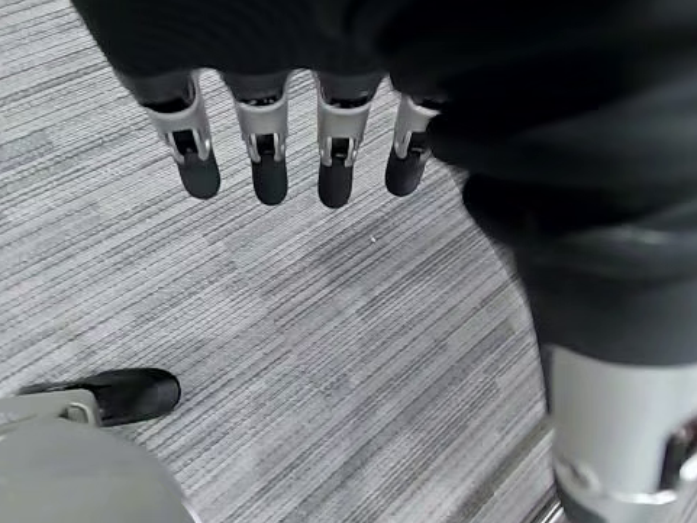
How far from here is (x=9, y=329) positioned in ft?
1.713

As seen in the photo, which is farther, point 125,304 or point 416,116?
point 125,304

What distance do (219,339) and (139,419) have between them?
0.141m

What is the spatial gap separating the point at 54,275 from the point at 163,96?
548 millimetres

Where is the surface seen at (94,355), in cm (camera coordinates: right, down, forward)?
(-31.9, 11.9, 55.3)

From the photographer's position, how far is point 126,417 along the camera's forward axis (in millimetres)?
526

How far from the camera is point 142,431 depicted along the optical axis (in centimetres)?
55.6

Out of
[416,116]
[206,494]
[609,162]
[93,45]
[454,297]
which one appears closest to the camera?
[609,162]

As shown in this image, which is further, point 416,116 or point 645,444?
point 416,116

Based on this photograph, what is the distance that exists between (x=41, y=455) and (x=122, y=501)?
0.050 metres

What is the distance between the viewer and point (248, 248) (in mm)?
663

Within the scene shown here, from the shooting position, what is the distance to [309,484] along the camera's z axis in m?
0.628

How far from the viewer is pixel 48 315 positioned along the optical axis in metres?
0.542

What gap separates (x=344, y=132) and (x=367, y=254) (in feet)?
1.941

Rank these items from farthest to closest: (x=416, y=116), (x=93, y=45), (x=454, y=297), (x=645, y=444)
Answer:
(x=454, y=297)
(x=93, y=45)
(x=416, y=116)
(x=645, y=444)

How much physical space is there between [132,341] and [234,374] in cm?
14.0

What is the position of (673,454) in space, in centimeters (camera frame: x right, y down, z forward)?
(5.7, 3.4, 8.0)

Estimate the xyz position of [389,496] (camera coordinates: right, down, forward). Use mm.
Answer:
(63, 363, 674)

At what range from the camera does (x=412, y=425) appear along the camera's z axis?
0.716 meters

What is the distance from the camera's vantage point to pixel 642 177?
0.185 ft

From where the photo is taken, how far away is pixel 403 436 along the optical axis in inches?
27.80

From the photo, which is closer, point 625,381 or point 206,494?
point 625,381

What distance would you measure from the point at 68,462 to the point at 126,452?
0.022m
